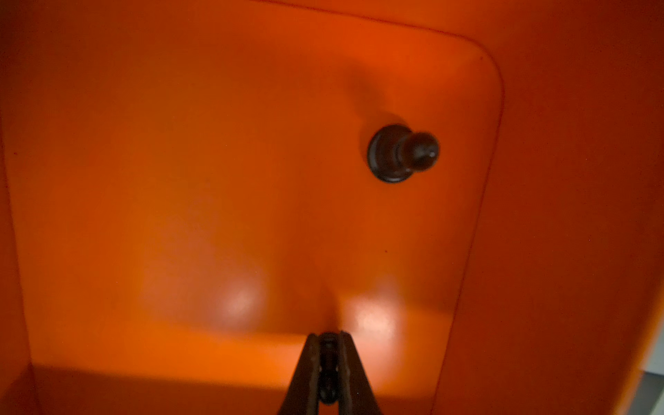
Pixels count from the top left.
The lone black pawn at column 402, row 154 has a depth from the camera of 6.7 centimeters.
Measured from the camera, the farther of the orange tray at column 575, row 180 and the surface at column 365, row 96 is the surface at column 365, row 96.
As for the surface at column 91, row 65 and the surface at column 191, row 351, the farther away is the surface at column 191, row 351.
